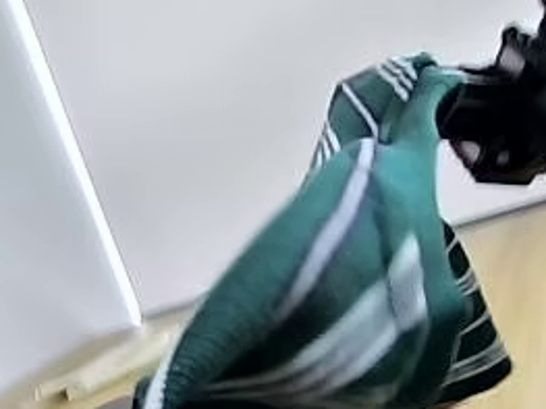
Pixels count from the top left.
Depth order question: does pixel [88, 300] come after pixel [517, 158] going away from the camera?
Yes.
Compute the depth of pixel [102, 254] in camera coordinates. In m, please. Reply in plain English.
I'd say 1.3 m.
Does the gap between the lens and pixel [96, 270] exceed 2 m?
No.
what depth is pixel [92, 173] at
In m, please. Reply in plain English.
Depth: 1.3 m.
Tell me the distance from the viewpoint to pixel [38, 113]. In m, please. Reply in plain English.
Maybe 1.2 m.
